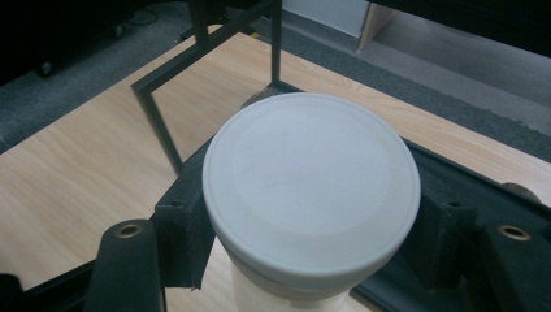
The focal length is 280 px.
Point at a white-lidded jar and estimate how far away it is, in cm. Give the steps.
Position in the image: (312, 191)
Edge pixels: (205, 202), (417, 202)
Size in pixels = 417 - 205 = 212 px
Actual size ≈ 5.6 cm
Depth = focal length * actual size / size in pixels = 280 * 5.6 / 212 = 7.4 cm
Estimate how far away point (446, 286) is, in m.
0.08
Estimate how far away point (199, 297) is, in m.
0.28
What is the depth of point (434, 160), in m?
0.38
